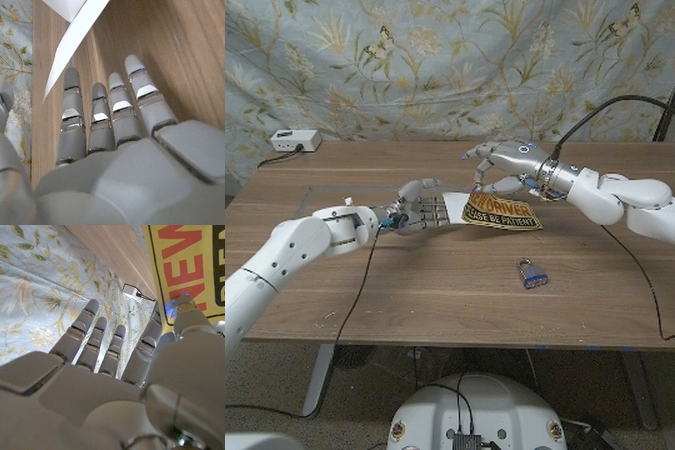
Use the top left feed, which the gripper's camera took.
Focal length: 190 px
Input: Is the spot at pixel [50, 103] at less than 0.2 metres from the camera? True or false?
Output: false
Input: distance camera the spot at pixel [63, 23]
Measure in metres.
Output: about 0.412 metres
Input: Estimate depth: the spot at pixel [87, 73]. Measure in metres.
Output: about 0.309 metres
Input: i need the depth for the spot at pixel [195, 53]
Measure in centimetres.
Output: about 17.6 centimetres
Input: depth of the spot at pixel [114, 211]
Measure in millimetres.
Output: about 57 millimetres
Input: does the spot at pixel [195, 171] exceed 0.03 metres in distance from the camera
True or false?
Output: true
